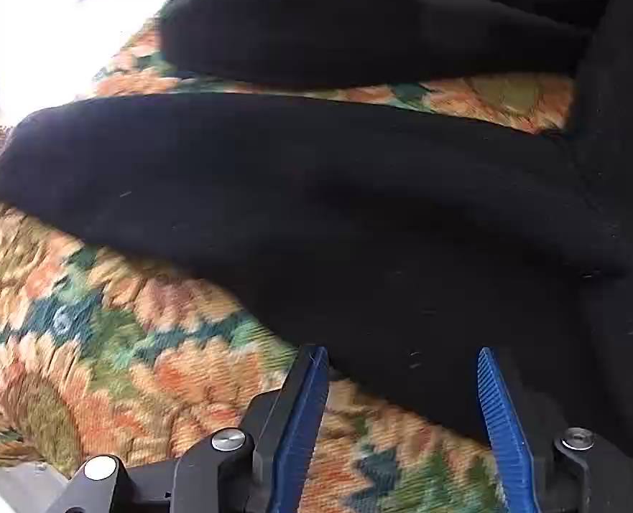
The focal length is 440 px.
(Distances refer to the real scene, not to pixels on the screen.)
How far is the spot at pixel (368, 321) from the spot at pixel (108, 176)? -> 114 millimetres.
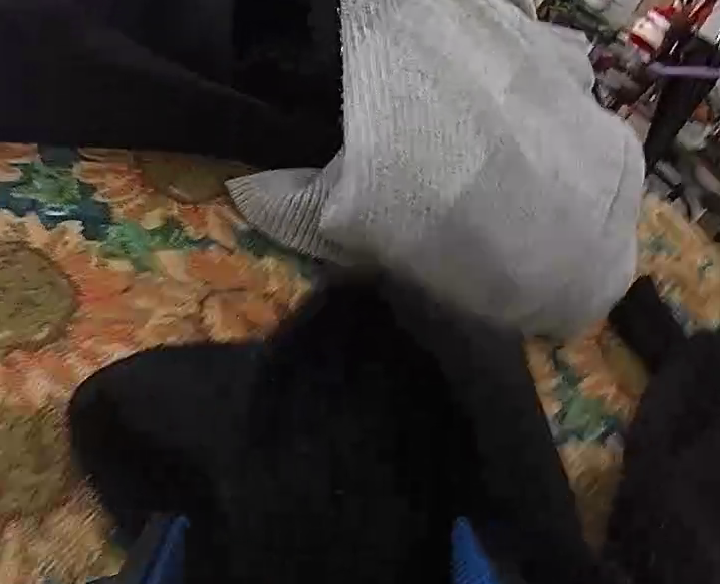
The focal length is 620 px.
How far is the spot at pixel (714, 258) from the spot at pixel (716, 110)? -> 2340 millimetres.
